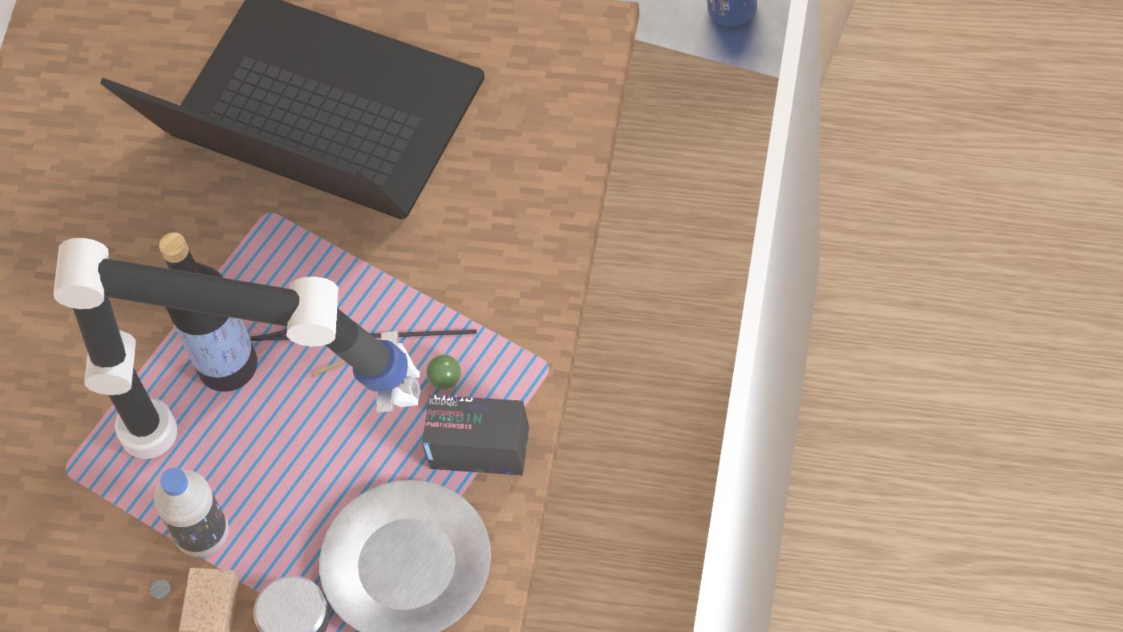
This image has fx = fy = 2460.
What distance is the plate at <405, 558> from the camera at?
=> 2.91 metres
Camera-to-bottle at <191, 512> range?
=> 2.84 metres
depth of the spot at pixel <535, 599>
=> 3.61 metres
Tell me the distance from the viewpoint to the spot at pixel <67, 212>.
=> 3.18 metres
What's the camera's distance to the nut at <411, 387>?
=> 2.89 metres
